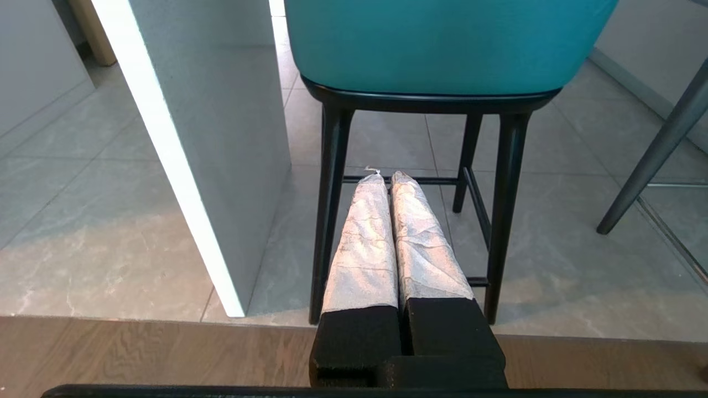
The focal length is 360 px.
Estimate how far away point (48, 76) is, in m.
1.415
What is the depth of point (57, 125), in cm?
141.8
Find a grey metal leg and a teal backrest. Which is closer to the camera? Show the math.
Grey metal leg: pixel (692, 105), depth: about 74.8 cm
Teal backrest: pixel (470, 47), depth: about 38.8 cm
Comparison: 38.8 < 74.8
Closer: teal backrest
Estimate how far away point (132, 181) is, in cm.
116.3
